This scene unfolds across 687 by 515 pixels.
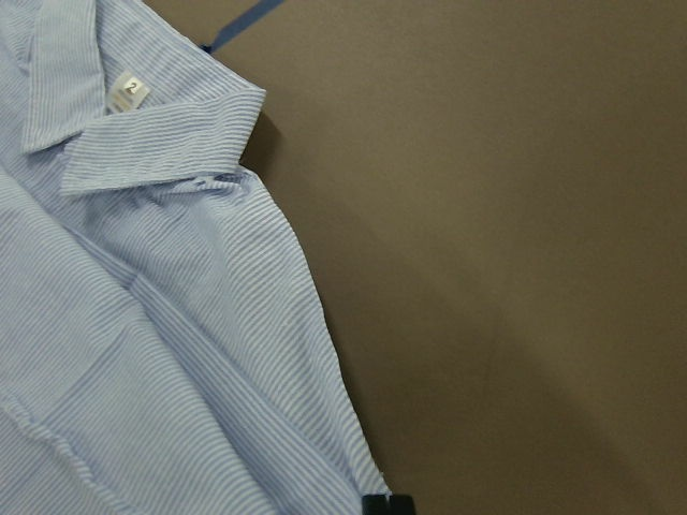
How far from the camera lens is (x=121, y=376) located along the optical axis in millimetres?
221

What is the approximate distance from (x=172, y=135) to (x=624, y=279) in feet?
0.742

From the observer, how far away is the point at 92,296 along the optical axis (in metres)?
0.236

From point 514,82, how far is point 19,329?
27.2 centimetres

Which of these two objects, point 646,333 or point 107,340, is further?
point 107,340

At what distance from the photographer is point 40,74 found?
291 millimetres

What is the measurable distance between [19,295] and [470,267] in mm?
222

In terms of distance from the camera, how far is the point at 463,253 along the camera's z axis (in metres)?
0.230

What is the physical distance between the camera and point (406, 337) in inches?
8.94

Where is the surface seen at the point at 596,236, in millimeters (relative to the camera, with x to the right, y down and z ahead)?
(111, -9, 220)

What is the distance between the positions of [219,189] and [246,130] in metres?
0.032

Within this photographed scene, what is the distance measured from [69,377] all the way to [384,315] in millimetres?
149

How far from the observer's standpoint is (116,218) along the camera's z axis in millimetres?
266

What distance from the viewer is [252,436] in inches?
8.12

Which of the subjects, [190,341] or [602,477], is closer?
[602,477]

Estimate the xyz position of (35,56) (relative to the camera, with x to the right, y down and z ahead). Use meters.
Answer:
(-0.183, -0.119, 0.293)

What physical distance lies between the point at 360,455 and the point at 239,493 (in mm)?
48

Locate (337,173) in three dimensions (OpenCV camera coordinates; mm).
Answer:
(-4, -42, 252)

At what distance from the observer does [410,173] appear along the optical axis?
24.4 centimetres

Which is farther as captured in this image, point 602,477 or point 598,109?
point 598,109

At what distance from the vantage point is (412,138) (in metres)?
0.247
